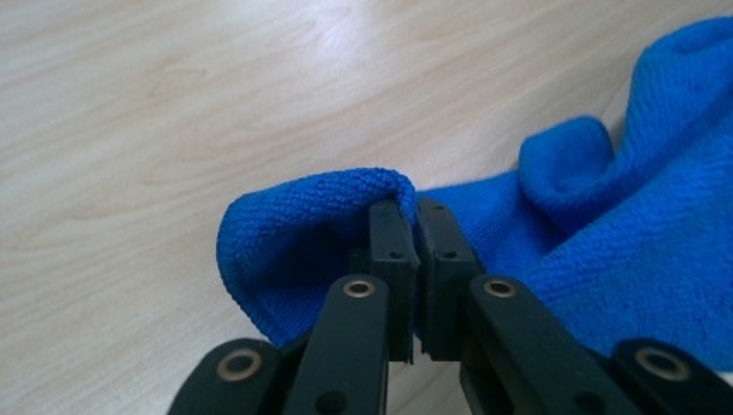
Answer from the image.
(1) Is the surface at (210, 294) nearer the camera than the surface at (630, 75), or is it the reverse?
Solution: The surface at (210, 294).
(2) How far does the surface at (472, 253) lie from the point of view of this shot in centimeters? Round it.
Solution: ~8 cm.
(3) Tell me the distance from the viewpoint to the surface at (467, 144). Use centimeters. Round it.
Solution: ~19 cm.
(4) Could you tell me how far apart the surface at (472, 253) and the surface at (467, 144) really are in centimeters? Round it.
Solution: ~12 cm.
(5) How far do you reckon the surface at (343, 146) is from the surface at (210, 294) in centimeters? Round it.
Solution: ~9 cm.
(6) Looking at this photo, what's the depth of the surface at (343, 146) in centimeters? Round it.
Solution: ~18 cm.
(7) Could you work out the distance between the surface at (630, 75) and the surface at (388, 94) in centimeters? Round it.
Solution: ~14 cm.
